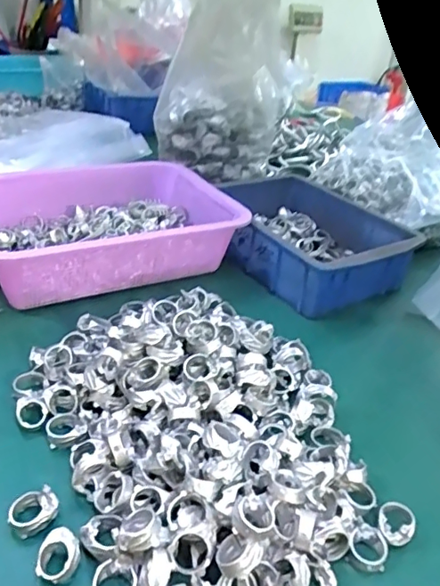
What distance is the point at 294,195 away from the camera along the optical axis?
758 millimetres

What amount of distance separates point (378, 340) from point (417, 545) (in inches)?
9.50

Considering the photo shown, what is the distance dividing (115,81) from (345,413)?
97.3 cm

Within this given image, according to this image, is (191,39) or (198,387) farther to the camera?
(191,39)

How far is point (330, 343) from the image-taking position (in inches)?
21.50

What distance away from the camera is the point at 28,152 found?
0.68 metres

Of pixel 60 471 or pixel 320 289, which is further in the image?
pixel 320 289

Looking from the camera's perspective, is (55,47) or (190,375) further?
(55,47)

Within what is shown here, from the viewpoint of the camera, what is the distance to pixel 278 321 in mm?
568

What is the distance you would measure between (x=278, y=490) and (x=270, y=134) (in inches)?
23.79

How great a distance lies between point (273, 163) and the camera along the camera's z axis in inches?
39.34

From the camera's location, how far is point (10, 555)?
12.69 inches

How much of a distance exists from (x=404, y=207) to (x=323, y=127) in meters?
0.44

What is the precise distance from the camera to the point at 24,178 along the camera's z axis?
0.66 meters

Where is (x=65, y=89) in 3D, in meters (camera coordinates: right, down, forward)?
(-0.349, -0.460, 1.164)

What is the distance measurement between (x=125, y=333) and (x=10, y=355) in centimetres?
11.1

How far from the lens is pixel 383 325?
1.925 ft

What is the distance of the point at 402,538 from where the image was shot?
343 mm

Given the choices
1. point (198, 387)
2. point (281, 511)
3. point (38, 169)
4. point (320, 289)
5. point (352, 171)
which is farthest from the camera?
point (352, 171)

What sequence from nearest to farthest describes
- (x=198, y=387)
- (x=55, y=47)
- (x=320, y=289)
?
1. (x=198, y=387)
2. (x=320, y=289)
3. (x=55, y=47)

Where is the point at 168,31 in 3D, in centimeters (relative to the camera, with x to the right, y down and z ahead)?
(-12.8, -65.3, 128.4)

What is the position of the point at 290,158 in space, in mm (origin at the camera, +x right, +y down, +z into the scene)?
(137, -261, 1007)

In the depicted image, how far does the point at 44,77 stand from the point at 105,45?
0.16 meters
